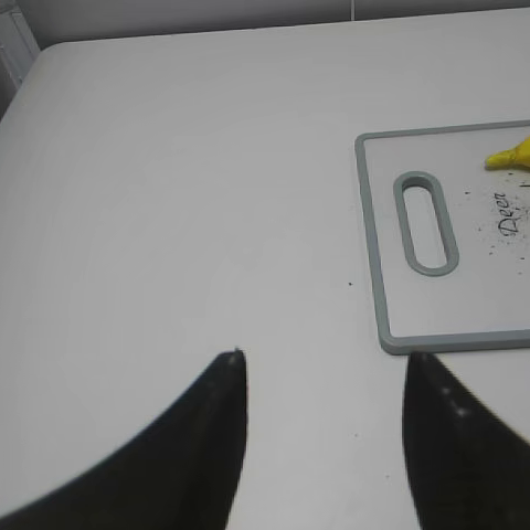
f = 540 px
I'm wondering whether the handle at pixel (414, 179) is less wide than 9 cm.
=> yes
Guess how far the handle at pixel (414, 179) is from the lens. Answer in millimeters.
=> 463 mm
